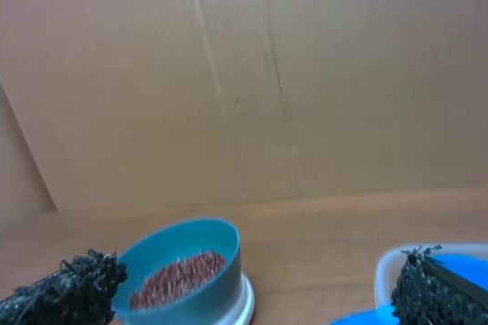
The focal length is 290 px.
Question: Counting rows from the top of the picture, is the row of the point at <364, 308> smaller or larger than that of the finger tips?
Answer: The row number is larger for the point at <364, 308>.

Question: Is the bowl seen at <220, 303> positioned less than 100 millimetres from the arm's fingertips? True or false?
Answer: False.

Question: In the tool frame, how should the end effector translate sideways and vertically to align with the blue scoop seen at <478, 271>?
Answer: Go 20 centimetres right and 13 centimetres down.

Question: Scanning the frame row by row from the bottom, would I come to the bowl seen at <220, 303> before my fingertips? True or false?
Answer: True.

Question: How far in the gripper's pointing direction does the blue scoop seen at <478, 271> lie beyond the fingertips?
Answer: The blue scoop seen at <478, 271>: 13 centimetres.

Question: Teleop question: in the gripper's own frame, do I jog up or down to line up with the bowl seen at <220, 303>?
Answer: Shift down.

